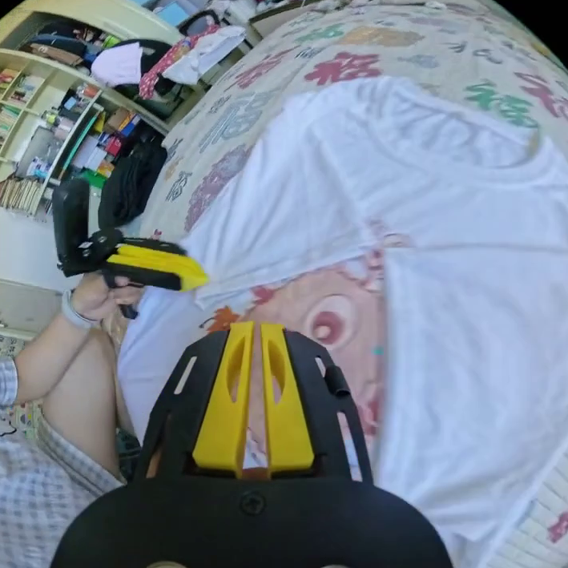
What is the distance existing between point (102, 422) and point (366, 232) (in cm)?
49.6

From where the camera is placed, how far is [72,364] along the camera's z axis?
0.286 meters

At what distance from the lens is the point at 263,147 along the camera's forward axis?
25.4 centimetres

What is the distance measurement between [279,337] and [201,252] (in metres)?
0.181

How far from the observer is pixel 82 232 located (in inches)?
7.00

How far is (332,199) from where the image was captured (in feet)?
0.599

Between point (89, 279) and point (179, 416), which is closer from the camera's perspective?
point (179, 416)

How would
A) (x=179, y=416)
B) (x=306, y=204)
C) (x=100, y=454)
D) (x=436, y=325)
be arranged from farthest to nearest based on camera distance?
1. (x=100, y=454)
2. (x=306, y=204)
3. (x=436, y=325)
4. (x=179, y=416)

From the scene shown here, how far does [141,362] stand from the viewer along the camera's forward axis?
256mm

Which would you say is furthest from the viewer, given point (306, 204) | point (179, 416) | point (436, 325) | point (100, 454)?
point (100, 454)

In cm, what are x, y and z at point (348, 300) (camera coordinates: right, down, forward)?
(4.4, 1.0, 15.1)

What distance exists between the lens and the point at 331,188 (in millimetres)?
187

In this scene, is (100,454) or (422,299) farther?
(100,454)

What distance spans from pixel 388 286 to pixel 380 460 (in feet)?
0.365

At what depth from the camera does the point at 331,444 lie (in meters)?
0.056

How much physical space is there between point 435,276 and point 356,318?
5.9cm

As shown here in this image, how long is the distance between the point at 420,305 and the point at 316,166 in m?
0.153

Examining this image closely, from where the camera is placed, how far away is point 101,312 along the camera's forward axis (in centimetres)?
22.7

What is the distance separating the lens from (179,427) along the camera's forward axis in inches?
2.18

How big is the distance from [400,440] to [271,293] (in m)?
0.141

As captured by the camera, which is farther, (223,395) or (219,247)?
(219,247)

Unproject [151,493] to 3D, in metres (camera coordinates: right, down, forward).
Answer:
(-0.031, 0.049, 0.032)

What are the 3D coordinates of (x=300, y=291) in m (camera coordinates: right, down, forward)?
(0.012, 0.005, 0.171)
